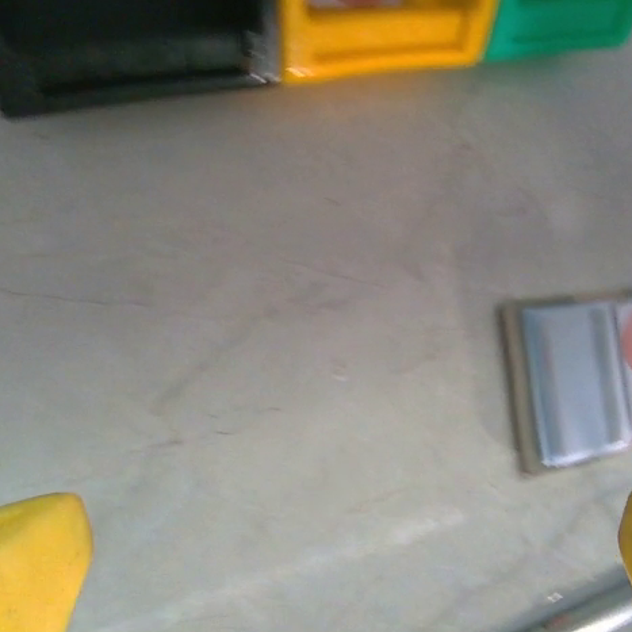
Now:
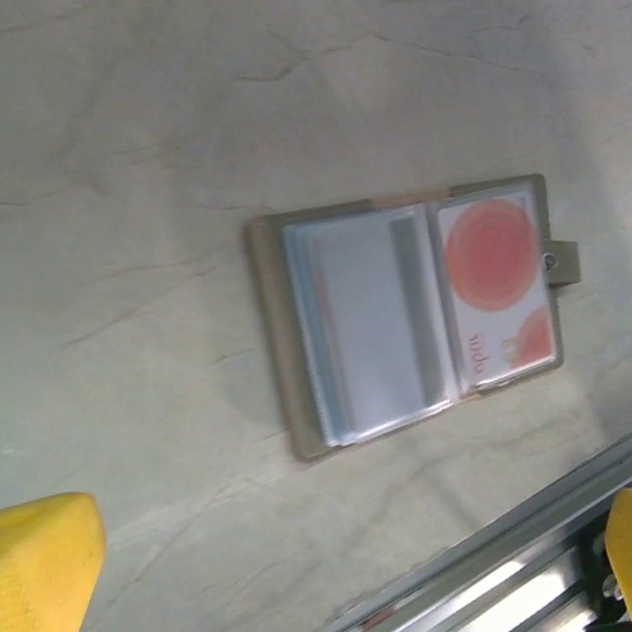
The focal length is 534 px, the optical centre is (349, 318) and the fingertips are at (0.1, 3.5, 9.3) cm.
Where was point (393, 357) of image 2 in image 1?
[589, 406]
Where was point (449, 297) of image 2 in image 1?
[625, 368]
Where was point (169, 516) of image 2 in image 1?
[442, 500]
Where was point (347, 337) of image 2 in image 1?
[560, 388]
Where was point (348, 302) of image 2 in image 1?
[562, 364]
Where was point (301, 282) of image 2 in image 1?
[533, 347]
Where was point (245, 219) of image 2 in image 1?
[497, 302]
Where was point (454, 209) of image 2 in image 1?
[628, 306]
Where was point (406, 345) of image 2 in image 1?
[597, 399]
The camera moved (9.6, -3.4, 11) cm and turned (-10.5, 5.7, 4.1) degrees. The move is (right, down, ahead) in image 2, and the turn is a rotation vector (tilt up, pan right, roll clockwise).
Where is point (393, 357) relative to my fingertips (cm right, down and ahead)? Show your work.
Same point in image 1: (589, 406)
Lens distortion: small
Corrected for the turn = (589, 406) rotated by (10.5, -5.7, -4.1) degrees = (527, 291)
Disparity in x = 527 − 393 = 134 px
Pixels from centre = 527 − 349 = 178 px
Depth = (focal length × move right − pixels from centre × move ahead) ÷ disparity = (534 × 9.6 − 178 × 11) ÷ 134 = (5126.4 − 1958) ÷ 134 = 3168.4 ÷ 134 = 23.6 cm
Right of the camera = (x − centre x) × depth ÷ focal length = (393 − 349) × 23.6 ÷ 534 = 1.9 cm
Down from the camera = (y − centre y) × depth ÷ focal length = (357 − 318) × 23.6 ÷ 534 = 1.7 cm
From the fingertips = (right, down, depth) − fingertips = (1.9, 1.7, 23.6) − (0.1, 3.5, 9.3) = (1.8, -1.8, 14.3) cm
Is that point where the fingertips would close? no
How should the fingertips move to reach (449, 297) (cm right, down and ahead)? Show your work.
Same point in image 1: (625, 368)
Lens distortion: small
Corrected for the turn = (625, 368) rotated by (10.5, -5.7, -4.1) degrees = (561, 253)
Disparity in x = 561 − 449 = 112 px
Pixels from centre = 561 − 349 = 212 px
Depth = (focal length × move right − pixels from centre × move ahead) ÷ disparity = (534 × 9.6 − 212 × 11) ÷ 112 = (5126.4 − 2332) ÷ 112 = 2794.4 ÷ 112 = 24.9 cm
Right of the camera = (x − centre x) × depth ÷ focal length = (449 − 349) × 24.9 ÷ 534 = 4.7 cm
Down from the camera = (y − centre y) × depth ÷ focal length = (297 − 318) × 24.9 ÷ 534 = -1.0 cm
From the fingertips = (right, down, depth) − fingertips = (4.7, -1.0, 24.9) − (0.1, 3.5, 9.3) = (4.6, -4.5, 15.6) cm
Is that point where the fingertips would close? no
